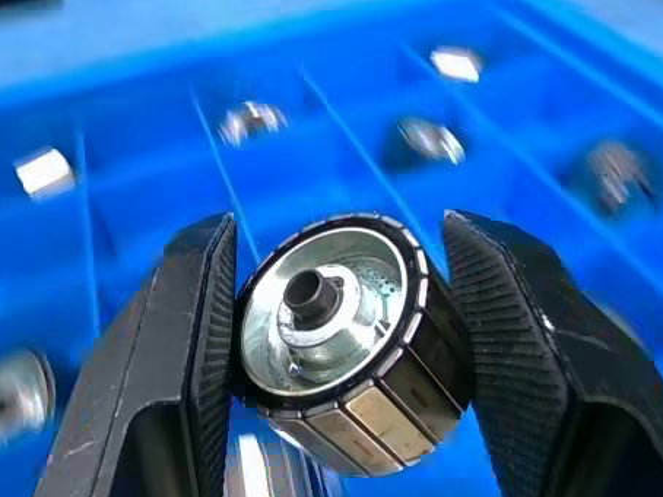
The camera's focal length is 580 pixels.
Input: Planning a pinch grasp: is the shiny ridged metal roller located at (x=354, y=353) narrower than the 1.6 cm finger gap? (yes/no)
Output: No.
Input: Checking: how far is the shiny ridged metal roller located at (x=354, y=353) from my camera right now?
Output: It's roughly 7.6 cm from the lens.
